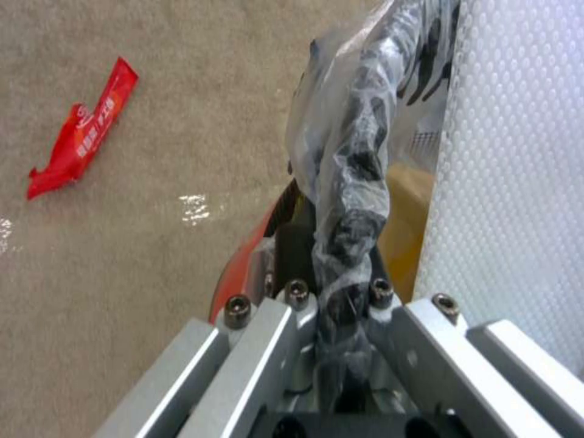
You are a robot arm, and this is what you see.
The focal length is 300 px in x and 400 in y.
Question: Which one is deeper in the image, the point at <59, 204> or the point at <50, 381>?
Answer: point at <59, 204>

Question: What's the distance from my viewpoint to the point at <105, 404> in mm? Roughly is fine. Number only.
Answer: 387

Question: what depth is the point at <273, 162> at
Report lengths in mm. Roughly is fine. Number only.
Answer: 632

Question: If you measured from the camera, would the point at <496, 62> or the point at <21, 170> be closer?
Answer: point at <496, 62>

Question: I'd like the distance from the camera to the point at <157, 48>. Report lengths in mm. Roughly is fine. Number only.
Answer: 600

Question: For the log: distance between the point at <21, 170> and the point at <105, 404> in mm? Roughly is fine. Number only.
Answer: 286

